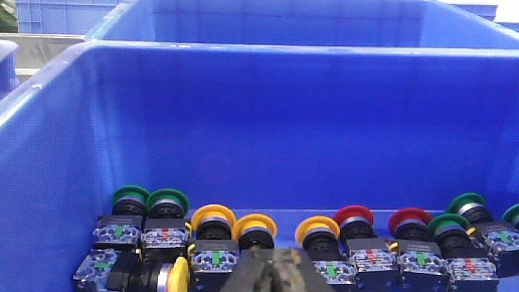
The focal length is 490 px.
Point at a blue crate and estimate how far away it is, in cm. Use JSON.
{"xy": [181, 16], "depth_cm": 70.8}
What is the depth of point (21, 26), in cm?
137.2
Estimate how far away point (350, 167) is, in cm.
46.7
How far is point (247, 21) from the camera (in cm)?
71.7
